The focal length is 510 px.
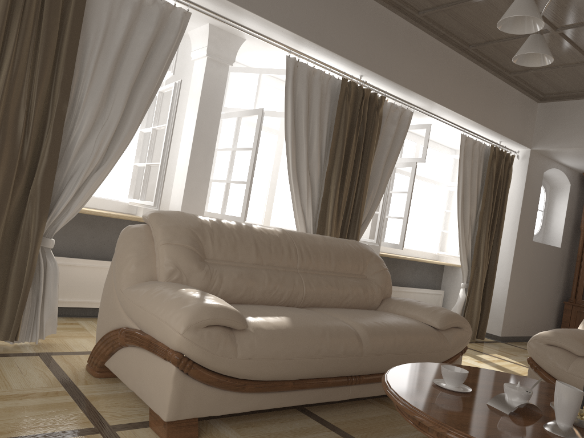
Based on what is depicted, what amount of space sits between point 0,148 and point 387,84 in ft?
10.2

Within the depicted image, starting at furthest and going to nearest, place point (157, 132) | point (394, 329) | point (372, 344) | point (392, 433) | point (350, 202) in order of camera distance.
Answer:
point (350, 202) → point (157, 132) → point (394, 329) → point (372, 344) → point (392, 433)

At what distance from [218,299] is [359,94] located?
2631 millimetres

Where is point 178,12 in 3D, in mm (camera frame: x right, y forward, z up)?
(-736, 3272, 1338)

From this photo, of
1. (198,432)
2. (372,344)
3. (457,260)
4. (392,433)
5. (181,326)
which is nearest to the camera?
(181,326)

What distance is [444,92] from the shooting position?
190 inches

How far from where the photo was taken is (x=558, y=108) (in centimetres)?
580

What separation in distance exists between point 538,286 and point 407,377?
5143mm

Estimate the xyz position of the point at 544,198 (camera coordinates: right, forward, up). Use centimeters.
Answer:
(341, 682, 28)

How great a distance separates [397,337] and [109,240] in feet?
7.53

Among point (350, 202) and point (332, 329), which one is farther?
point (350, 202)

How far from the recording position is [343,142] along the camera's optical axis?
414cm

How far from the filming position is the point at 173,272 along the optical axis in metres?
2.51

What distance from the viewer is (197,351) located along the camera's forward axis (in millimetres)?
1984

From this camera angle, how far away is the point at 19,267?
2.79 meters

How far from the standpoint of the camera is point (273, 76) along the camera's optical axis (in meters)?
4.79

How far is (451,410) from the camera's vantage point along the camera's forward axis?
1.71m

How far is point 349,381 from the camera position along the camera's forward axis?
8.50 feet

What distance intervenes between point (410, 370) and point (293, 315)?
2.10ft

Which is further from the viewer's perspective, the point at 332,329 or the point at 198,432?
the point at 332,329

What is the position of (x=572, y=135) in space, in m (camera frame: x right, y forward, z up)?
(3.13, 5.64, 0.93)

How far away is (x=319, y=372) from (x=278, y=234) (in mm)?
975
